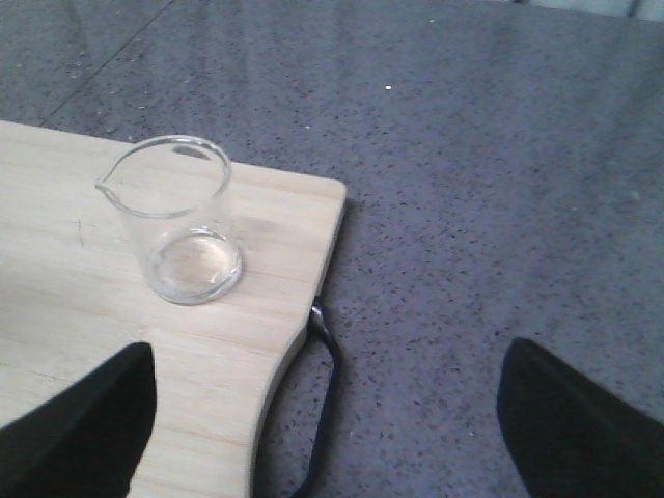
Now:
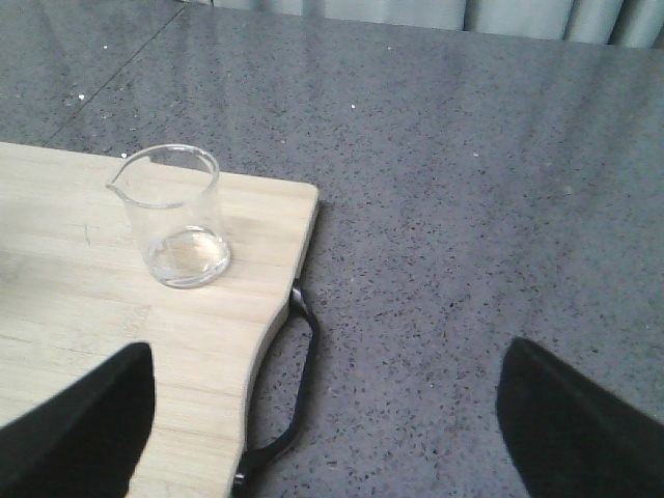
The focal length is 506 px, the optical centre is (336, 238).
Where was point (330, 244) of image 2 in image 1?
[357, 252]
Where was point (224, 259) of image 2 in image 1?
[235, 270]
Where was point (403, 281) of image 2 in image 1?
[440, 301]
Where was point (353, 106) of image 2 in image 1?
[388, 87]
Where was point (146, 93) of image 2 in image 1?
[160, 66]
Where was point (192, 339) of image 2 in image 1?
[193, 369]
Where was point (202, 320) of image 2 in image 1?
[206, 344]
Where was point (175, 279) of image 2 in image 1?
[177, 294]
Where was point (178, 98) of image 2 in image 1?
[194, 72]
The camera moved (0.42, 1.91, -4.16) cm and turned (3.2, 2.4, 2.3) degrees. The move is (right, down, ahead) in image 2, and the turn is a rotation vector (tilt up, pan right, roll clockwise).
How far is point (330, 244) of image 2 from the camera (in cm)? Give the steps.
In image 1: (357, 252)
Lens distortion: small
Without the rotation = (357, 252) rotated by (-3.2, -2.4, -2.3) degrees = (337, 280)
Parallax in y = 280 - 244 = 36 px
Pixels from centre = 280 - 238 = 42 px
Depth = (focal length × move down - pixels from centre × move ahead) / parallax = (506 × 1.91 - 42 × (-4.16)) / 36 = (966.46 - (-174.72)) / 36 = 1141.18 / 36 = 31.7 cm
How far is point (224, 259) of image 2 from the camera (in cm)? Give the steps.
In image 1: (235, 270)
Lens distortion: small
Without the rotation = (235, 270) rotated by (-3.2, -2.4, -2.3) degrees = (214, 303)
Parallax in y = 303 - 259 = 44 px
Pixels from centre = 303 - 238 = 65 px
Depth = (focal length × move down - pixels from centre × move ahead) / parallax = (506 × 1.91 - 65 × (-4.16)) / 44 = (966.46 - (-270.4)) / 44 = 1236.86 / 44 = 28.1 cm
